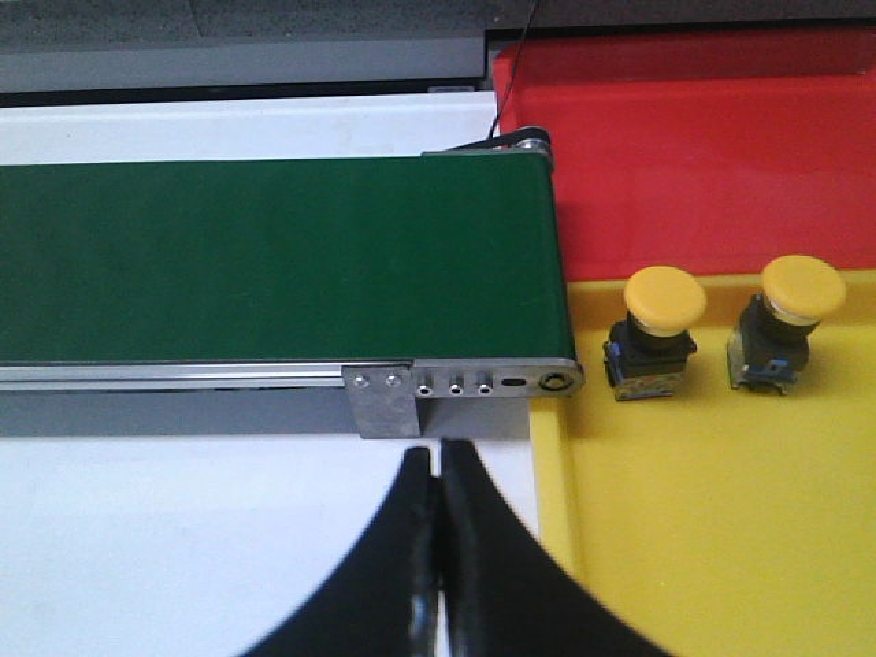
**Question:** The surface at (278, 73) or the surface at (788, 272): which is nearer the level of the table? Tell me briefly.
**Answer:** The surface at (278, 73) is lower.

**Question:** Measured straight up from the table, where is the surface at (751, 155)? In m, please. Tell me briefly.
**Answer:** Its height is 0.000 m.

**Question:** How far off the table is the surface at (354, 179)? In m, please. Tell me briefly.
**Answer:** Its height is 0.072 m.

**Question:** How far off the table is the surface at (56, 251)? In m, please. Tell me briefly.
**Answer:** It's 0.072 m up.

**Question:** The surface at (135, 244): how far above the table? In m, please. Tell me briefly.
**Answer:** It's 0.071 m up.

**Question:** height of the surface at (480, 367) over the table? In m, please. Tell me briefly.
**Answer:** It's 0.070 m up.

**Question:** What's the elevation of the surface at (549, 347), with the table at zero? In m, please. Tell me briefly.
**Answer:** Its height is 0.071 m.

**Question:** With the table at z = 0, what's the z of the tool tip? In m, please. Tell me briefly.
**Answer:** The drop is 0.220 m.

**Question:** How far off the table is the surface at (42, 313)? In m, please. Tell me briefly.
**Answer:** It's 0.072 m up.

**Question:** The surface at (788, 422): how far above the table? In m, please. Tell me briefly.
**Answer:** Its height is 0.000 m.

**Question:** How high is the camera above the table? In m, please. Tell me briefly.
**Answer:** The camera is at 0.331 m.

